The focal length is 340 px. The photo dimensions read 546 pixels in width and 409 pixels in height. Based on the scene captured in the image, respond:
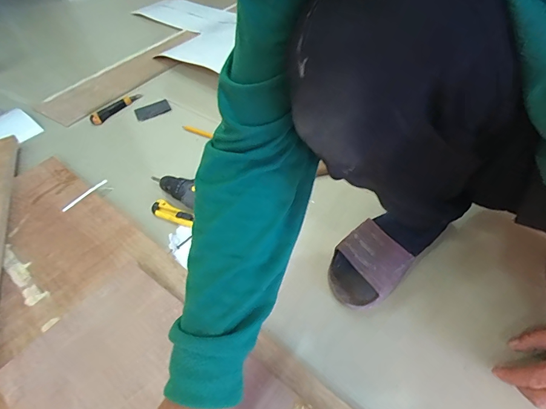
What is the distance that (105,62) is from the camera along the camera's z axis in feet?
8.205

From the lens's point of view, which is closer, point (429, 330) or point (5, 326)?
point (429, 330)

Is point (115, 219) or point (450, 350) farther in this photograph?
point (115, 219)

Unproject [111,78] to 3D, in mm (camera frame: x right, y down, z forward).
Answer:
(-512, -400, 1075)

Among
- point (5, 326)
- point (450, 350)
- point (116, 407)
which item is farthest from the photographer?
point (5, 326)

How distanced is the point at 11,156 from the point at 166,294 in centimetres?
57.1

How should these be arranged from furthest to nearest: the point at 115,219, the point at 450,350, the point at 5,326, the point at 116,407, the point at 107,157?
the point at 107,157
the point at 115,219
the point at 5,326
the point at 450,350
the point at 116,407

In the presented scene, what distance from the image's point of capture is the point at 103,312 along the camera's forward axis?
0.484 meters

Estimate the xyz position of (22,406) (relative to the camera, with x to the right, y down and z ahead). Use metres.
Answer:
(-0.303, 0.244, 0.410)

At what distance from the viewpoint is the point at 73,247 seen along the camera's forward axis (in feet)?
1.937

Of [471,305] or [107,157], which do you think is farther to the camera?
[107,157]

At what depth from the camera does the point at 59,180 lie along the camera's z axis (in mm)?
721

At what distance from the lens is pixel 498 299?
467 millimetres

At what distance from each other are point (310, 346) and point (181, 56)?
1046 mm

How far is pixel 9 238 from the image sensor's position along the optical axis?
623mm

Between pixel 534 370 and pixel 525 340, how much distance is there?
0.038 meters

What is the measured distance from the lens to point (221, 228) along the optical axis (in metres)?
0.311

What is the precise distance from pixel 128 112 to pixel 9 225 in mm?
426

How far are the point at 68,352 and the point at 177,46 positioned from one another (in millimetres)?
1032

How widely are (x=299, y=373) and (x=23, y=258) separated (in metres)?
0.508

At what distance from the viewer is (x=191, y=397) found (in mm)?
295

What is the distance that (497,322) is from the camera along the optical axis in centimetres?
45.2

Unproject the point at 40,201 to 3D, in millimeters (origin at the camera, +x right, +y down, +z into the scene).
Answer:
(-471, -7, 686)
